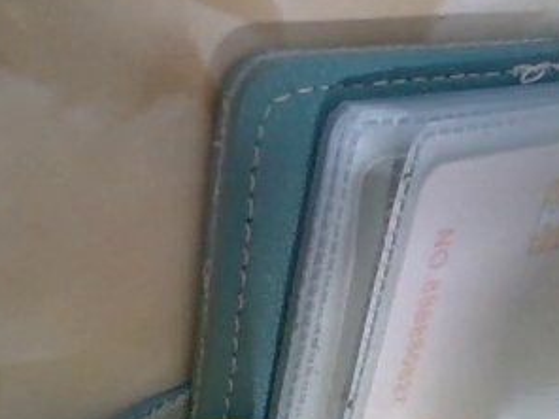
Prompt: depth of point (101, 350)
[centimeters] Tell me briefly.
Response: Point (101, 350) sits 8 centimeters from the camera.

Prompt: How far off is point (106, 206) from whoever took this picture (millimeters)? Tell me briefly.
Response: Measured from the camera, point (106, 206) is 72 millimeters away.

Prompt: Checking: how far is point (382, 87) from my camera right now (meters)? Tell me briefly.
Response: Point (382, 87) sits 0.08 meters from the camera.

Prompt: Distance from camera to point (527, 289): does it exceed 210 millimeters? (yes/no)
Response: no

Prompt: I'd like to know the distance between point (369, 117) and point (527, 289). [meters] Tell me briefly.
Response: Point (369, 117) and point (527, 289) sit about 0.04 meters from each other.

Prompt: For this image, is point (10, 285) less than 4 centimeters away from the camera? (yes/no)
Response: no

